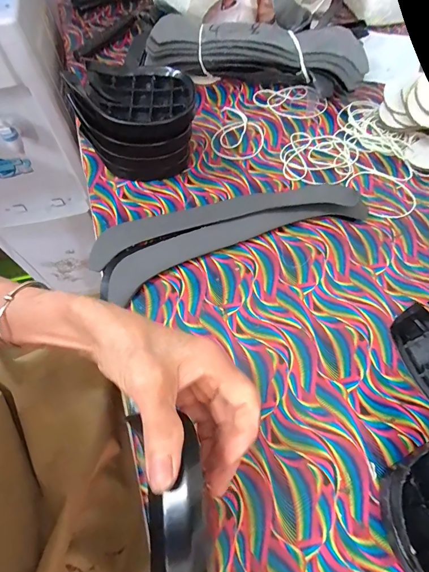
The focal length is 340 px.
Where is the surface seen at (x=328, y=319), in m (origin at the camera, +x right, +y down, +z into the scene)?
(0.113, 0.033, 0.334)

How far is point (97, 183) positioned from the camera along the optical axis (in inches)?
16.67

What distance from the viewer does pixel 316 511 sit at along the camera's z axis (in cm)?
26.1

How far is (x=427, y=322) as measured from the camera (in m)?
0.245

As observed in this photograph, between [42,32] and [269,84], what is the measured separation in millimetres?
400

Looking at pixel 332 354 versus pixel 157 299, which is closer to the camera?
pixel 332 354

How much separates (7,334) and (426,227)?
0.440 m

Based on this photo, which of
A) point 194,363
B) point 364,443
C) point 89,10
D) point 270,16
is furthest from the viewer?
point 89,10

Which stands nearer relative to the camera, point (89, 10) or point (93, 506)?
point (93, 506)

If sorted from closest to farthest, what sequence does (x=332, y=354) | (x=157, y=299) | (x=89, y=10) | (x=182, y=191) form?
(x=332, y=354) → (x=157, y=299) → (x=182, y=191) → (x=89, y=10)

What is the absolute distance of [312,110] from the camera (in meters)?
0.489

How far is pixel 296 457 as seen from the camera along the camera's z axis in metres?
0.277

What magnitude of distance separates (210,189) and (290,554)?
14.37 inches

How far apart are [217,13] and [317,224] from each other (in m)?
0.384

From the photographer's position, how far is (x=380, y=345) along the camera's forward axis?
0.318 metres

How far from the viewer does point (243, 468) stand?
0.272 meters

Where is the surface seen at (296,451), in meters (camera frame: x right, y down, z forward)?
(0.068, 0.138, 0.279)

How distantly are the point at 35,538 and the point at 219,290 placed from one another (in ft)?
0.968

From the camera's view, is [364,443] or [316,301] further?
[316,301]

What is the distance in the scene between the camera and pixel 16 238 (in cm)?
79.8

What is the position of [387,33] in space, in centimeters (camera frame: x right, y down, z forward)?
(30.8, -44.9, 59.8)

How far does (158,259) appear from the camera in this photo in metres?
0.361

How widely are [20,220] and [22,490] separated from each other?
61.4 cm
